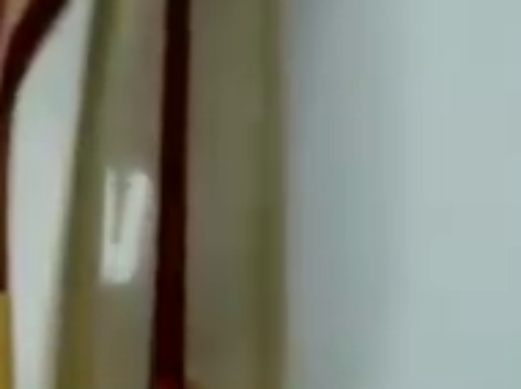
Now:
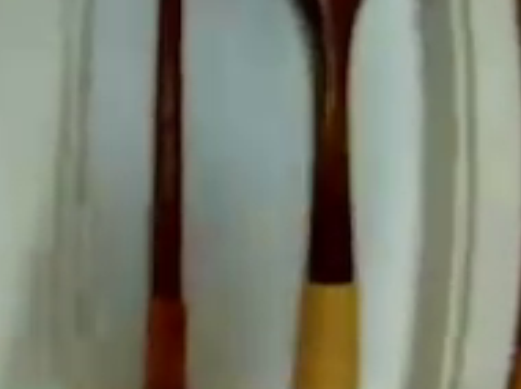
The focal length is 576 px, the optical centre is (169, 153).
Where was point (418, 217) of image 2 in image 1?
[69, 243]
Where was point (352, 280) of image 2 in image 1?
out of view
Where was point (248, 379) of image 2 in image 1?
out of view
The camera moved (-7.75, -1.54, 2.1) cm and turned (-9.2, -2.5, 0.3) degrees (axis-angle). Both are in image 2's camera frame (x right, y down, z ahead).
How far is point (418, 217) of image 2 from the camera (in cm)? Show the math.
Match in image 1: (69, 243)
Lens distortion: too large to triangulate
Depth ≈ 12.6 cm
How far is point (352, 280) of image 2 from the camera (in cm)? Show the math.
Match in image 1: out of view, so can't triangulate
Depth ≈ 12.1 cm
